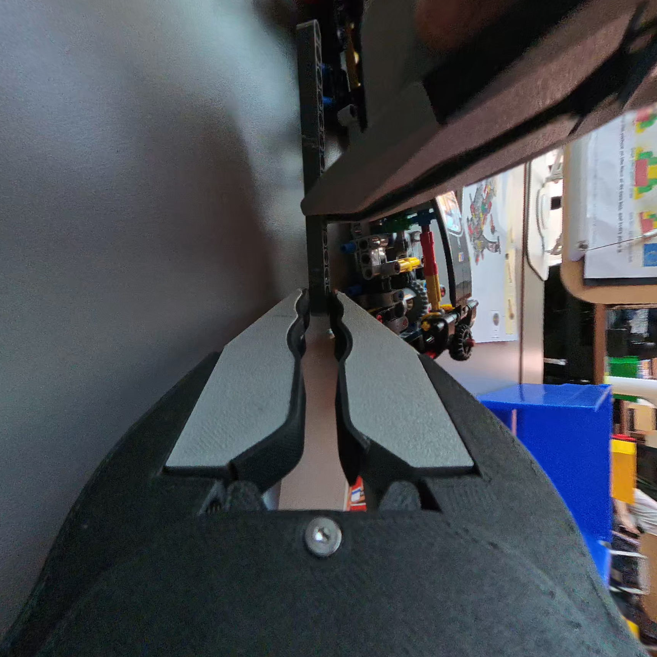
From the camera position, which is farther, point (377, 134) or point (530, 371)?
point (530, 371)

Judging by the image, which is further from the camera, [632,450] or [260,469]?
[632,450]

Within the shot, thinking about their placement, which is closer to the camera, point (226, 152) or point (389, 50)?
point (389, 50)

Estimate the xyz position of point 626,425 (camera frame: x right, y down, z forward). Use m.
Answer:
(2.800, 0.907, 3.016)

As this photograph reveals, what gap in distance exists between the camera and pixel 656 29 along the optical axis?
0.249 ft

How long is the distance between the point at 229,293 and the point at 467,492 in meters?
0.11

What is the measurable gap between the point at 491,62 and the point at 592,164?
1.667 feet

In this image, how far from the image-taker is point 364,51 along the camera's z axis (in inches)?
4.06

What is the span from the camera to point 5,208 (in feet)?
0.27

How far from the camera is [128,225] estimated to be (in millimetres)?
102

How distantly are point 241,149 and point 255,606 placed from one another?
0.491 feet

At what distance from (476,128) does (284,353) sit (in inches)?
3.45

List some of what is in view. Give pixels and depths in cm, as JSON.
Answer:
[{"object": "blue bin", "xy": [549, 433], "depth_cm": 47.3}]

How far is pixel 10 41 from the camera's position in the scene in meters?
0.08

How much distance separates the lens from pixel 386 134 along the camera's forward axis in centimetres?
9.5

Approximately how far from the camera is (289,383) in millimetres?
84

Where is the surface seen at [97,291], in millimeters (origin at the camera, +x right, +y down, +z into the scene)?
(-74, -12, 96)

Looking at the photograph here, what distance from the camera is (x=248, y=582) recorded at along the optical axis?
0.04 meters
